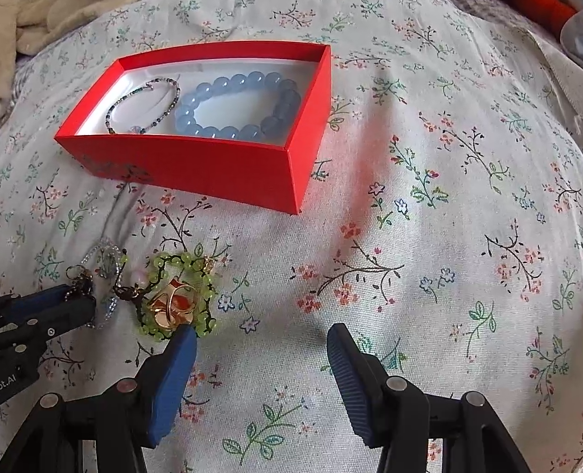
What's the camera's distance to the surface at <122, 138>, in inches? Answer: 5.1 in
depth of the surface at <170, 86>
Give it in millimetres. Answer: 175 mm
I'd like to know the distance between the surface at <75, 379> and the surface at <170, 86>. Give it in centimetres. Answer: 22.1 cm
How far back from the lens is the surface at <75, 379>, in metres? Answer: 0.129 m
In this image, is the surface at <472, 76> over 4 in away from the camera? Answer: Yes
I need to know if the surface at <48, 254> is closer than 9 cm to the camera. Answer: No
